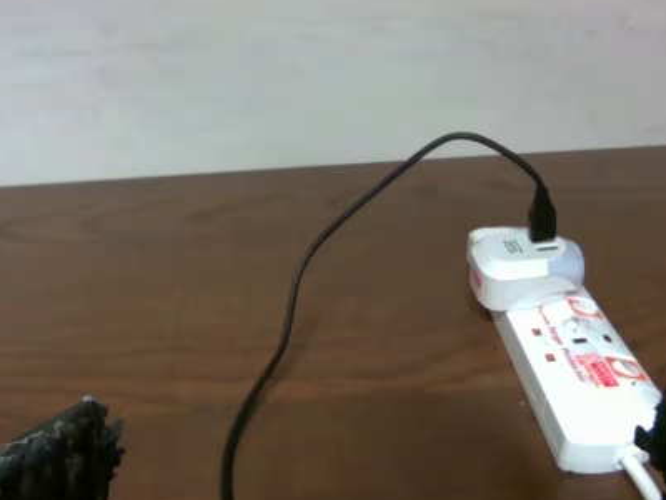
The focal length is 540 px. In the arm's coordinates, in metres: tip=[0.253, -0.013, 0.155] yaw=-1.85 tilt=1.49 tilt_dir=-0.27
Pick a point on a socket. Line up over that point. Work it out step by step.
Socket: at (583, 372)
Where the gripper would land: below the image
Offset right in the image ≈ 0.112 m
Offset up in the image ≈ 0.159 m
Image right, in the arm's axes = (cos(yaw), sin(yaw)) = (cos(-1.85), sin(-1.85)) = (-0.276, -0.961)
Image up, in the arm's axes = (-sin(yaw), cos(yaw)) = (0.961, -0.276)
Move = offset right · image right + offset up · image up = 0.112 · (-0.276, -0.961) + 0.159 · (0.961, -0.276) = (0.122, -0.152) m
Target = tip + move = (0.253, -0.013) + (0.122, -0.152) = (0.375, -0.165) m
Length of the move = √(0.122² + (-0.152)²) = 0.195 m
Lined up before moving (within 0.02 m)? 0.195 ≥ 0.02, so no
